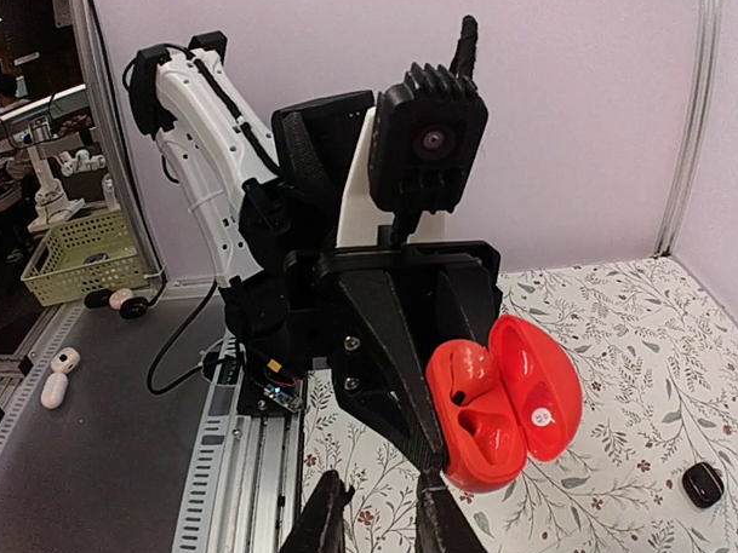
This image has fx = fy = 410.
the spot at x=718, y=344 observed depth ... 48.1 cm
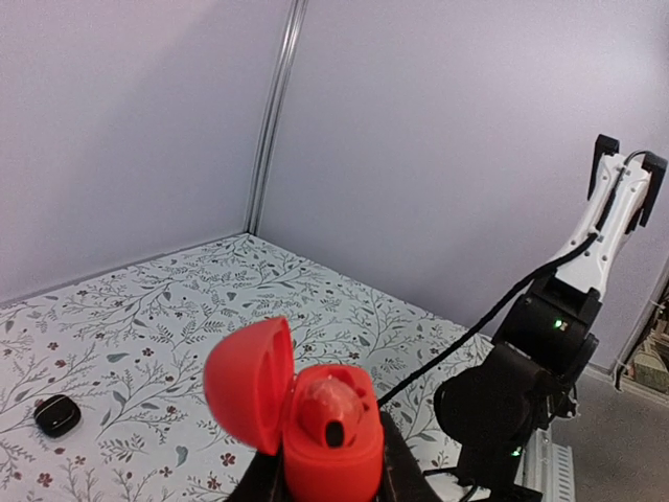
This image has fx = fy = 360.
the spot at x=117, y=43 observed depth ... 45.8 cm
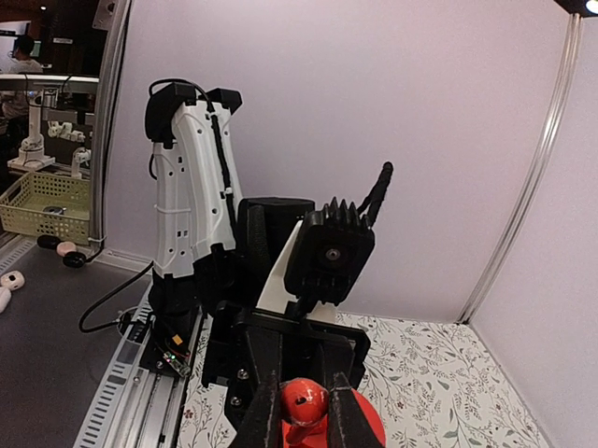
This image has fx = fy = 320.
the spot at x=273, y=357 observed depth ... 15.2 cm
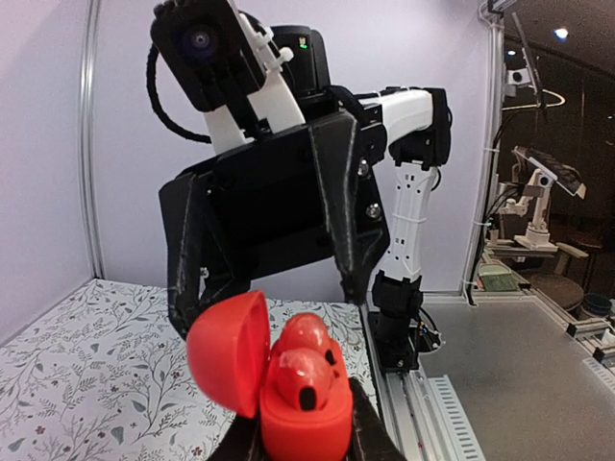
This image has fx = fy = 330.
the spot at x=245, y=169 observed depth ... 14.9 cm
